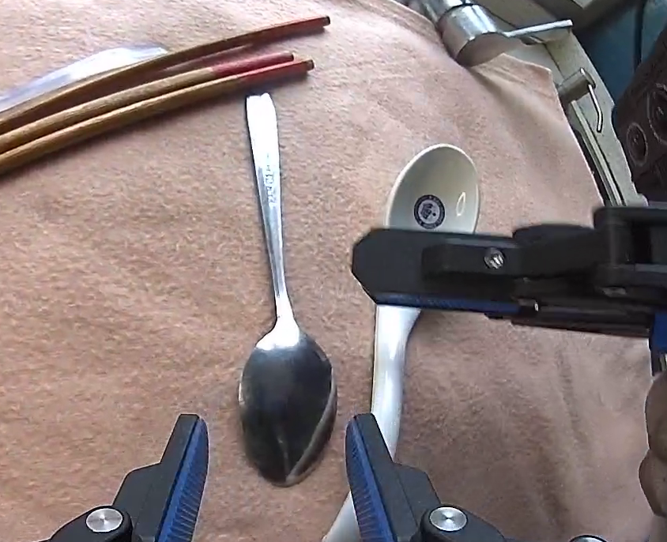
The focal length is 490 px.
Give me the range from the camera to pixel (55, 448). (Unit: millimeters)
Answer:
That's 113 mm.
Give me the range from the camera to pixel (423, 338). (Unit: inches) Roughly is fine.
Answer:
It's roughly 8 in from the lens.
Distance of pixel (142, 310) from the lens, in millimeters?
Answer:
Approximately 143 mm.
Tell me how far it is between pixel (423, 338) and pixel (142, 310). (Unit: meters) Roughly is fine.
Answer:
It comes to 0.11 m.
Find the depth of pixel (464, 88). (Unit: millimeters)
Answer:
Looks like 296 mm.
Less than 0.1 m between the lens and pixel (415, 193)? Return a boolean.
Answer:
false
